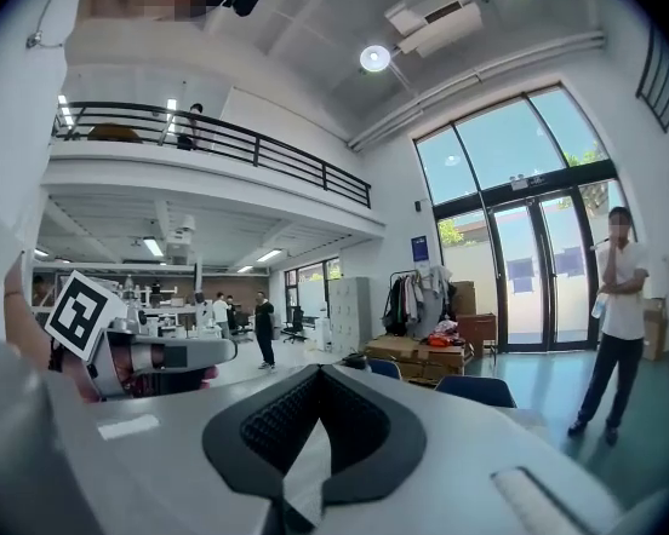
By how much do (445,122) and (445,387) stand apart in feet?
14.387

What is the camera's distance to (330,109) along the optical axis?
335.3 centimetres

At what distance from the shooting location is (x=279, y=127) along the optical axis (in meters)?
2.689

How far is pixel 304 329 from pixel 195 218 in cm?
422.7

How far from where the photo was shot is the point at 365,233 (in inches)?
130.46

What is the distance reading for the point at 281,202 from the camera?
216.1 centimetres

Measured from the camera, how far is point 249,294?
5.502m

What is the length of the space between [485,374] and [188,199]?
399.2 centimetres

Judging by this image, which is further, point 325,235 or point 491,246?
point 325,235

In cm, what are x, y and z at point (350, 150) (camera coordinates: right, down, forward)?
(40.8, -278.9, 399.1)

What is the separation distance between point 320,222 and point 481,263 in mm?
2652

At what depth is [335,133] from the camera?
11.942 feet

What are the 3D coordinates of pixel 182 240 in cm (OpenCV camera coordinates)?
(-147.0, -28.4, 145.5)

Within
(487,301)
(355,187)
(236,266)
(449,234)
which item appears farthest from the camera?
(236,266)

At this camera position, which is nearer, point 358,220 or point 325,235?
point 358,220

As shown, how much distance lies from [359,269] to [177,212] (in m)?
3.598

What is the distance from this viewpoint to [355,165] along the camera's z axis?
3.974 meters

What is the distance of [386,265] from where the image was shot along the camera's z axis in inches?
142.24

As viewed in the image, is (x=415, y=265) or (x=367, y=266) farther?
(x=367, y=266)

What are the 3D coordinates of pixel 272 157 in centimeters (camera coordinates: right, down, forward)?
(-91.3, -165.3, 244.5)

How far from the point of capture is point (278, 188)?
2.127 metres

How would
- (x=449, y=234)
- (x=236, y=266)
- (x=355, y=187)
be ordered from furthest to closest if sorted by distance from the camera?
(x=236, y=266) > (x=355, y=187) > (x=449, y=234)

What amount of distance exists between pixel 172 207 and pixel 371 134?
4.048m
